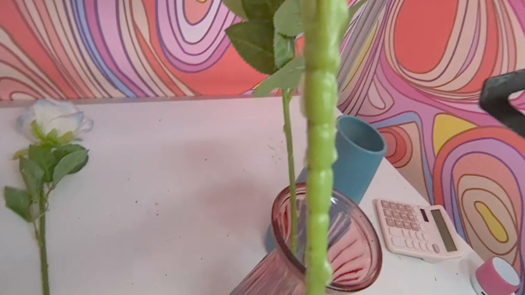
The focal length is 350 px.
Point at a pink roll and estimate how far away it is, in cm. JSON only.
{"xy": [495, 279], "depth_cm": 61.7}
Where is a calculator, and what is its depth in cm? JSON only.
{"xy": [418, 231], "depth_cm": 66.7}
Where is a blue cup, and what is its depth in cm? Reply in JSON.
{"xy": [352, 146], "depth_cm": 40.7}
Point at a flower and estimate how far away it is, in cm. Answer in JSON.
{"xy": [54, 124], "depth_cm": 46.8}
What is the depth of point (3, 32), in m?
0.489
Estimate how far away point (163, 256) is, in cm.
44.3
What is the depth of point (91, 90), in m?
0.615
